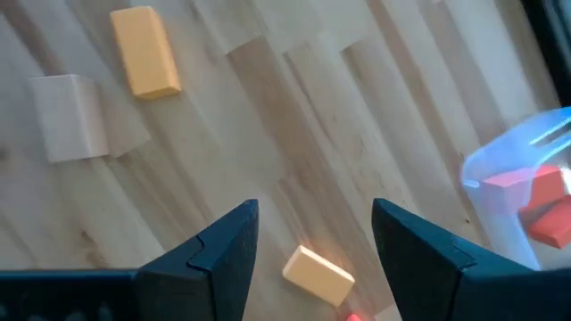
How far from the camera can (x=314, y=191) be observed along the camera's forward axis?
10.64 inches

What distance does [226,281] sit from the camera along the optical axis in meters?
0.069

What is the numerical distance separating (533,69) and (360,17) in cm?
19.0

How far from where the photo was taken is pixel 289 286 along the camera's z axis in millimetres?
275

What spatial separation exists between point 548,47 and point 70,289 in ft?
1.300

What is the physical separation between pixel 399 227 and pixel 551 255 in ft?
1.165

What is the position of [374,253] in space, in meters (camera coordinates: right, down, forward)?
(0.082, 0.091, 0.286)

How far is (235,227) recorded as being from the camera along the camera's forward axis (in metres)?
0.080

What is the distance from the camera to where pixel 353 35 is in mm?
262

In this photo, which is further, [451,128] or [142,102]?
[451,128]

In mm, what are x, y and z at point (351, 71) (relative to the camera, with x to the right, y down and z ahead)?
(56, -82, 265)

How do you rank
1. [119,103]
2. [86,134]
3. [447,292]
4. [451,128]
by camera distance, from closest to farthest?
[447,292]
[86,134]
[119,103]
[451,128]

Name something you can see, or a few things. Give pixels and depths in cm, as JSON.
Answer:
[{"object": "orange block", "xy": [318, 274], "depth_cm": 26.3}]

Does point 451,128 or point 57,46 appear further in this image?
point 451,128

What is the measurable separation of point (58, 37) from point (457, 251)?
30.0 centimetres

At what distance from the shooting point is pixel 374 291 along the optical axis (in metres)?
0.289

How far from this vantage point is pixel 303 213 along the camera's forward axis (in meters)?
0.271

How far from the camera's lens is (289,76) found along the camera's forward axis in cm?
25.7
